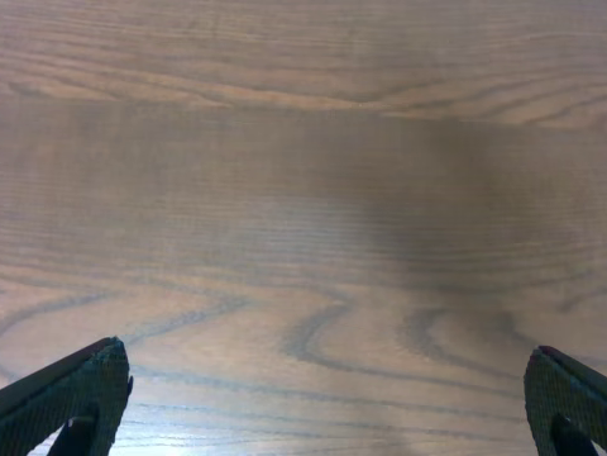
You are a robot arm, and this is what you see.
Query: How far is point [170, 359] from me, looking through this camera (cm)?
Result: About 31.5 cm from the camera.
Query: Okay, point [157, 234] versus point [300, 55]: which one's closer to the camera?
Result: Point [157, 234] is closer to the camera.
Query: Using depth, how far is point [223, 247] from point [417, 183] (cm)?
Result: That's roughly 17.9 cm.
Query: How far off is point [157, 234] from point [170, 359] (cm)?
Result: 10.0 cm or so.
Query: Tell me the distance from the viewpoint to point [120, 360]. Answer in cm.
Result: Close to 9.5 cm.
Query: Given point [577, 389] and point [417, 183], return the one farther from the camera.
Result: Point [417, 183].
